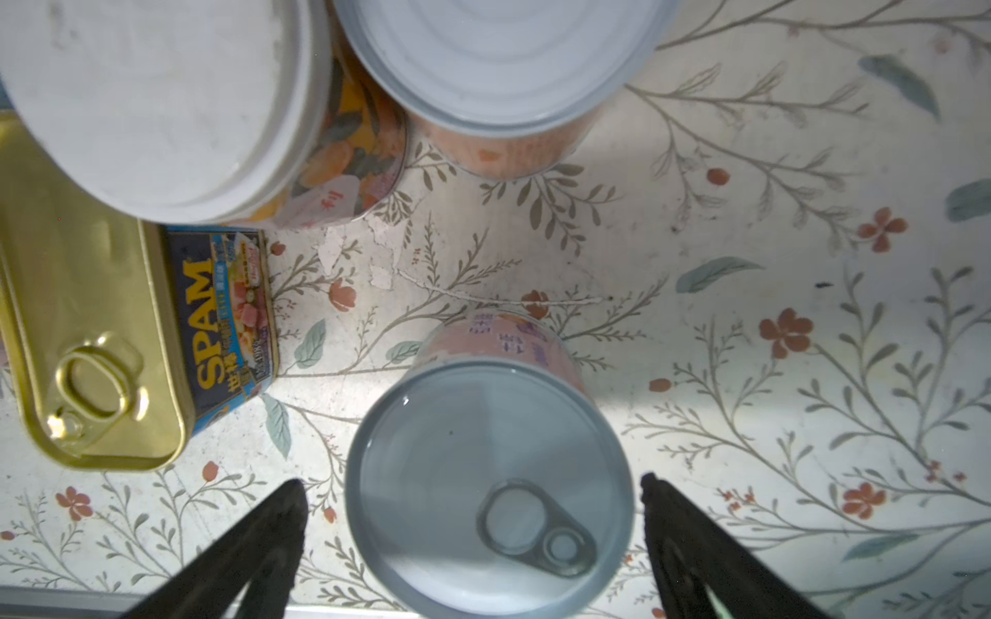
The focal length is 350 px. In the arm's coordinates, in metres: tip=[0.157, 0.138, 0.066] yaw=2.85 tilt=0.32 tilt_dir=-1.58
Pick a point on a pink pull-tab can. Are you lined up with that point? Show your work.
Pink pull-tab can: pixel (483, 483)
Where the gripper would land: (474, 499)
Offset right in the image: about 0.004 m
Offset up in the image: about 0.015 m
Image right, in the arm's axes = (cos(yaw), sin(yaw)) = (cos(2.85), sin(2.85)) = (-0.958, 0.287)
Image up, in the arm's axes = (-sin(yaw), cos(yaw)) = (-0.287, -0.958)
Move = offset right * image right + offset up * image up = 0.004 * (-0.958, 0.287) + 0.015 * (-0.287, -0.958) = (-0.008, -0.013) m
Target = tip + move = (0.157, 0.138) + (-0.008, -0.013) = (0.149, 0.125) m
Distance to move = sqrt((-0.008)^2 + (-0.013)^2) = 0.015 m
Lined up (within 0.02 m)? 0.015 < 0.02, so yes
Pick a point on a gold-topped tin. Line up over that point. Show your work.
Gold-topped tin: pixel (91, 331)
Where the gripper would land: (474, 499)
Offset right in the image: about -0.119 m
Offset up in the image: about 0.041 m
Image right, in the arm's axes = (cos(yaw), sin(yaw)) = (cos(2.85), sin(2.85)) = (-0.958, 0.287)
Image up, in the arm's axes = (-sin(yaw), cos(yaw)) = (-0.287, -0.958)
Move = offset right * image right + offset up * image up = -0.119 * (-0.958, 0.287) + 0.041 * (-0.287, -0.958) = (0.102, -0.073) m
Target = tip + move = (0.157, 0.138) + (0.102, -0.073) = (0.259, 0.065) m
Distance to move = sqrt(0.102^2 + (-0.073)^2) = 0.125 m
Lined up before moving (within 0.02 m)? 0.125 >= 0.02, so no
